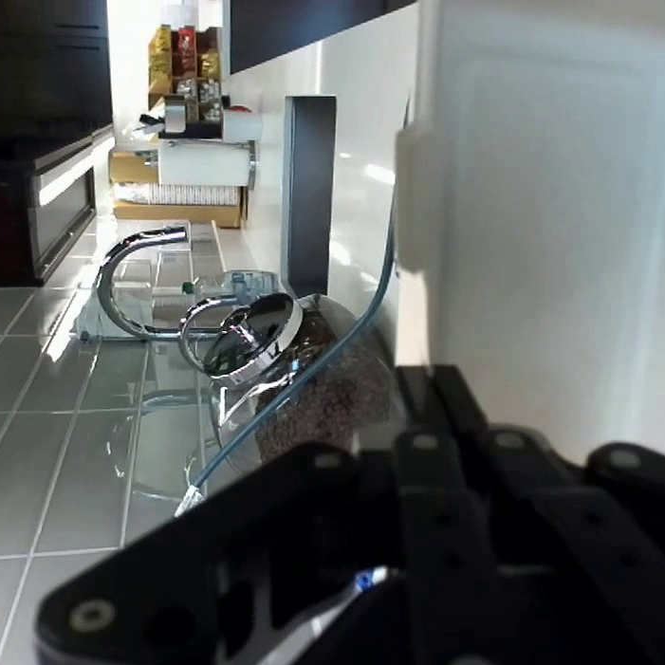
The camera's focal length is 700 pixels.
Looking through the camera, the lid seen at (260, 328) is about 76.7 cm away.
